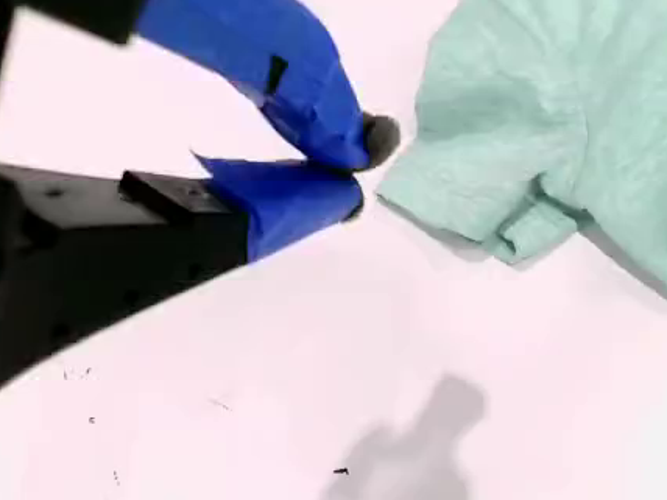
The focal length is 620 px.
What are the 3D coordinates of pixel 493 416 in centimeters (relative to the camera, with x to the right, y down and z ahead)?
(3.9, 4.1, 14.7)

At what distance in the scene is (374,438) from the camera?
0.17 meters

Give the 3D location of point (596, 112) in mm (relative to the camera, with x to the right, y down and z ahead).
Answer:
(67, -35, 151)

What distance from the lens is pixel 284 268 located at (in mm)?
214

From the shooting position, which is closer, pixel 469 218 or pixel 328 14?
pixel 469 218

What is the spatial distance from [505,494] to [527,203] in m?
0.07

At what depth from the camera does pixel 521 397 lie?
14.4 centimetres

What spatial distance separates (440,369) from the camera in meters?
0.16

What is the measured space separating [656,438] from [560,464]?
0.072ft

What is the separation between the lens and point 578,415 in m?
0.13

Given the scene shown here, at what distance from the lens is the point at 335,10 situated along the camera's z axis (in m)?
0.24

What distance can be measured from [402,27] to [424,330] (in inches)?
4.40

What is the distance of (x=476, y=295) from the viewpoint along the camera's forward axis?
162mm

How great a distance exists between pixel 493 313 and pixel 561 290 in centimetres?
1.9

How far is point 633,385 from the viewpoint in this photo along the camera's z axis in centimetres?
12.7

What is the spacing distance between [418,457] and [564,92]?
10.2cm

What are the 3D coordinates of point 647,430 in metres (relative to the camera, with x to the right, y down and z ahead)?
(0.065, 0.038, 0.122)

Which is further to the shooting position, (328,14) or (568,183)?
(328,14)

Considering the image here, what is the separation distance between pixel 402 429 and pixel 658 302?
7.3 centimetres

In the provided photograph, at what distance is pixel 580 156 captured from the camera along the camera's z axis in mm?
150

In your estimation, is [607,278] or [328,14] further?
[328,14]
